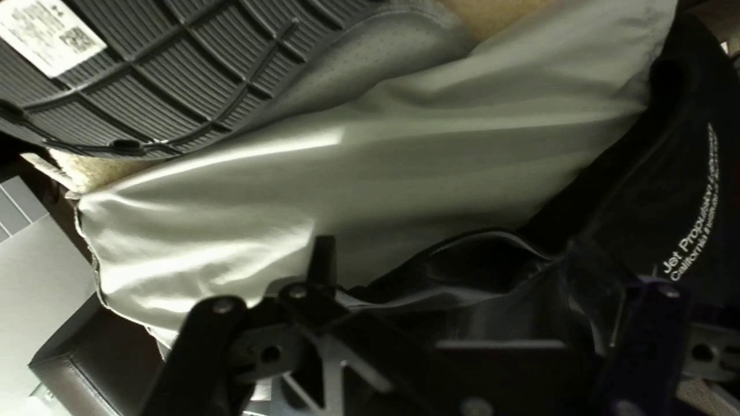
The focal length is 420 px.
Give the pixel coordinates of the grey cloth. <347, 173>
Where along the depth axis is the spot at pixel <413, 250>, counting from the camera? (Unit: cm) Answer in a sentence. The distance from the camera to the spot at pixel <413, 250> comes out to 26.1 cm.
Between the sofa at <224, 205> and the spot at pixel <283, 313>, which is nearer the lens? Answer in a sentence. I can't spot any sofa.
